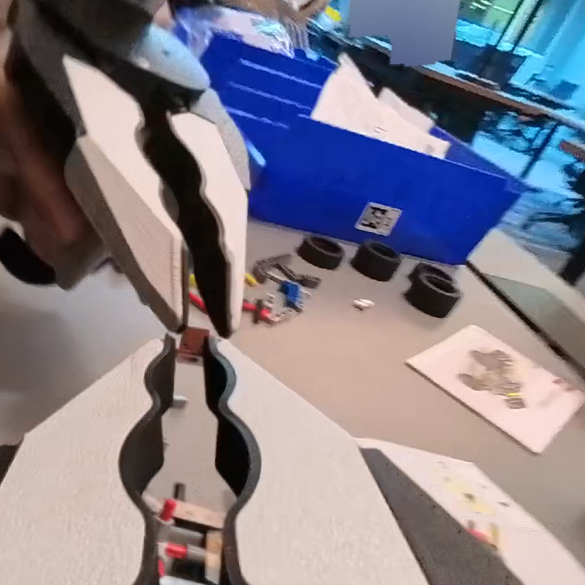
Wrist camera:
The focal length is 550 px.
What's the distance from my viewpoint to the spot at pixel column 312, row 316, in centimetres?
Roughly 43.9cm from the viewpoint.
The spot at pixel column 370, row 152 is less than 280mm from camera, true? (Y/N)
N
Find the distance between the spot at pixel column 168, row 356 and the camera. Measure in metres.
Maybe 0.122m.
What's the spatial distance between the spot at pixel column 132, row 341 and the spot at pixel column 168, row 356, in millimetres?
Estimated: 205mm.
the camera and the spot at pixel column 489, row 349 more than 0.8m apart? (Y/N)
N
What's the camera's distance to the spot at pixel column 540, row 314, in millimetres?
About 652mm from the camera.
